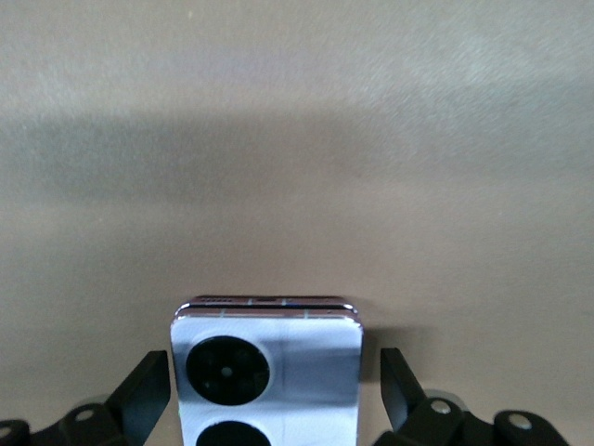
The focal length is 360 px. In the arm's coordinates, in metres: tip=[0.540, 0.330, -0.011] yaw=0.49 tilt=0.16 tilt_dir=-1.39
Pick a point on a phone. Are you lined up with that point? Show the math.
Phone: at (266, 366)
Going straight down, the gripper lands at: (275, 355)
Gap right in the image: about -0.001 m
Gap up in the image: about 0.014 m (measured in the arm's xy plane; from this camera angle, the point appears below the landing spot)
Image right, in the arm's axes = (cos(yaw), sin(yaw)) = (cos(0.49), sin(0.49)) = (0.882, 0.471)
Image up, in the arm's axes = (-sin(yaw), cos(yaw)) = (-0.471, 0.882)
Move = gap right * image right + gap up * image up = -0.001 * (0.882, 0.471) + 0.014 * (-0.471, 0.882) = (-0.007, 0.012) m
Target = tip + move = (0.540, 0.330) + (-0.007, 0.012) = (0.533, 0.342) m
Length of the move = sqrt((-0.007)^2 + 0.012^2) = 0.014 m
Lined up (within 0.02 m)? 0.014 < 0.02, so yes
